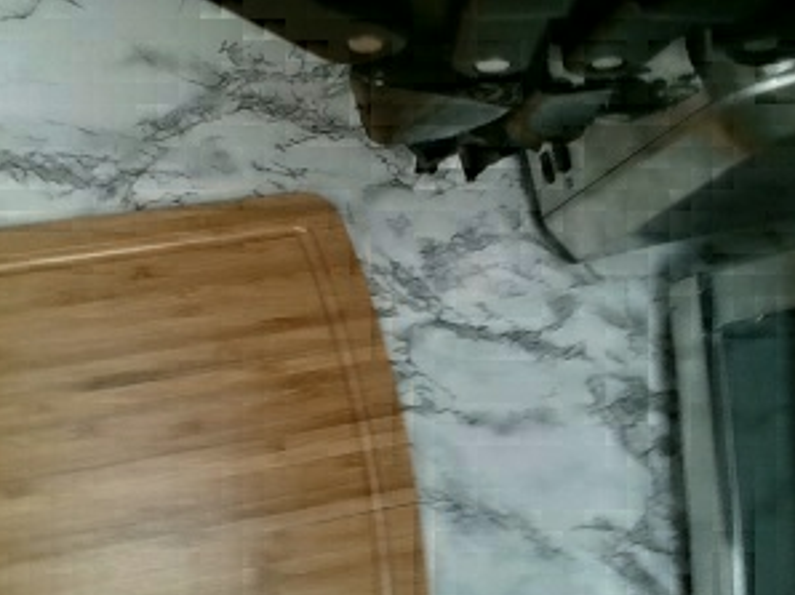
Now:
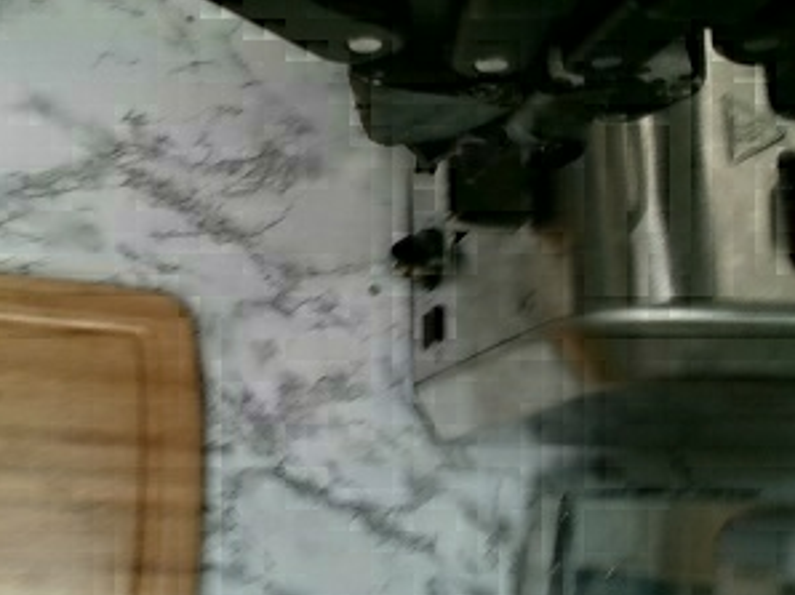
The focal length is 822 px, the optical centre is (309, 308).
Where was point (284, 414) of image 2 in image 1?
[430, 273]
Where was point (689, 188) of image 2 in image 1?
out of view
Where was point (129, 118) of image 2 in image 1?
[225, 48]
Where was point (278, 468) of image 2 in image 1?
[438, 318]
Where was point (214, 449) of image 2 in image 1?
[381, 315]
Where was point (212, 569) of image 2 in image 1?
[407, 410]
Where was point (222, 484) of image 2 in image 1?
[395, 341]
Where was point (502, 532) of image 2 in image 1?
[639, 326]
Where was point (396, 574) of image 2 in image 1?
[559, 380]
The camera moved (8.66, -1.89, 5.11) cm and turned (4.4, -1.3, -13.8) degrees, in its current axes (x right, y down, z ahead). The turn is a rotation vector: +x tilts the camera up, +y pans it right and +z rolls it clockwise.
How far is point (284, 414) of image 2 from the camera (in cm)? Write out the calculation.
Match in image 1: (430, 273)
Lens distortion: small
Without the rotation = (430, 273) rotated by (-4.4, 1.3, 13.8) degrees = (446, 368)
Shift in x = 446 - 284 = 162 px
Pixels from centre = 446 - 309 = 137 px
Depth = (focal length * move right - pixels from centre * move ahead) / shift = (822 * 8.66 - 137 * 5.11) / 162 = (7118.52 - 700.07) / 162 = 6418.45 / 162 = 39.6 cm
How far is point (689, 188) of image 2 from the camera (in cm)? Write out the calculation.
Match in image 1: out of view, so can't triangulate
Depth ≈ 24.9 cm
